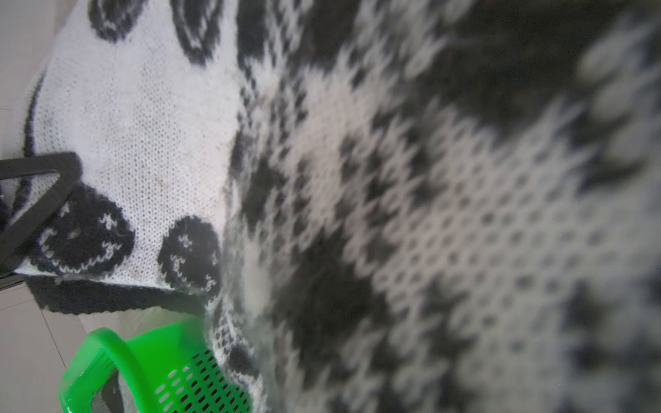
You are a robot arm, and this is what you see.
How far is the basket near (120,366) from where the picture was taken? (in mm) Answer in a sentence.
Judging by eye, the basket near (120,366) is 183 millimetres from the camera.
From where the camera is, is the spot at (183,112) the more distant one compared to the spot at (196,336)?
no
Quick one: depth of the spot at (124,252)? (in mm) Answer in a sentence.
In this image, the depth of the spot at (124,252) is roughly 152 millimetres.
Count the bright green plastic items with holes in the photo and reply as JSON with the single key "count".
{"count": 1}
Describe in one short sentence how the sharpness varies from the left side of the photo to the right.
The left side is fairly sharp, while the close-up right side is blurry.
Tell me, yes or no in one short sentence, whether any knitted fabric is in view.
Yes, there is knitted fabric in view.
